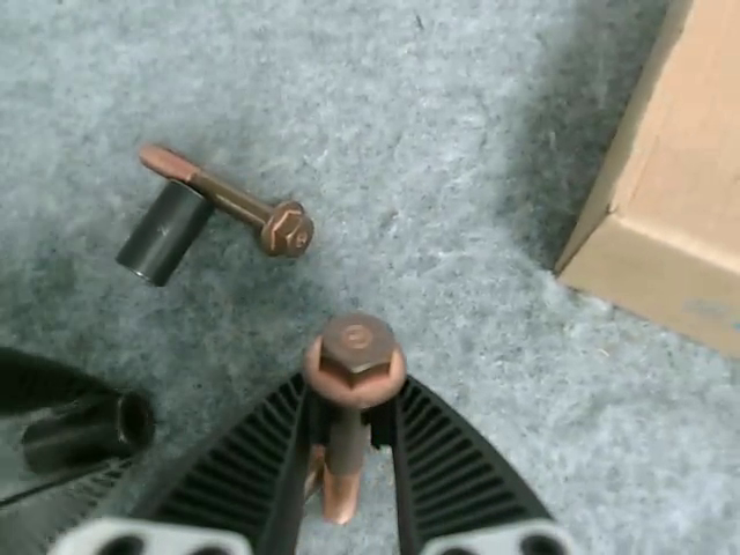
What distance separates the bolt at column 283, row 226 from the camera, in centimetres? Around 16.9 cm.
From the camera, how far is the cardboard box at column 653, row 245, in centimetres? Around 12.2 cm.
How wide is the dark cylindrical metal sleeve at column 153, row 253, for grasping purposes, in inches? Around 0.7 in.
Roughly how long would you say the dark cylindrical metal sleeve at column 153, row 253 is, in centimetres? Around 3.3 cm.
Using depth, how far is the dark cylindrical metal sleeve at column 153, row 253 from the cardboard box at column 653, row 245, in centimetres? Around 14.7 cm.
